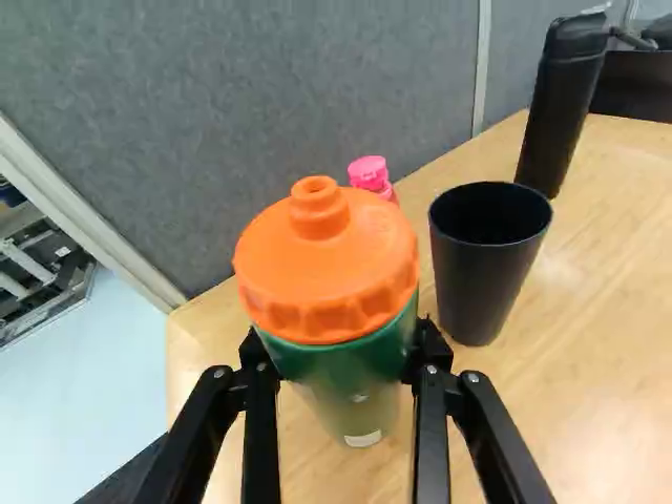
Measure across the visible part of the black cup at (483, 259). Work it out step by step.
Real size ~ 8.4 cm
Edge pixels: (430, 236), (524, 278)
Size in pixels = sqrt((524 - 430)**2 + (278 - 236)**2) = 103 px
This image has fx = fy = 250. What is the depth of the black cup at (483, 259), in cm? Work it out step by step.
Depth = focal length * real size / size in pixels = 250 * 8.4 / 103 = 20.4 cm
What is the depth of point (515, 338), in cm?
28.5
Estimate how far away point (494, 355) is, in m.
0.278
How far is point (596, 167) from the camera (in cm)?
46.1
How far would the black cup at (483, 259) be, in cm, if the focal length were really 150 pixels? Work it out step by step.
Depth = focal length * real size / size in pixels = 150 * 8.4 / 103 = 12.2 cm
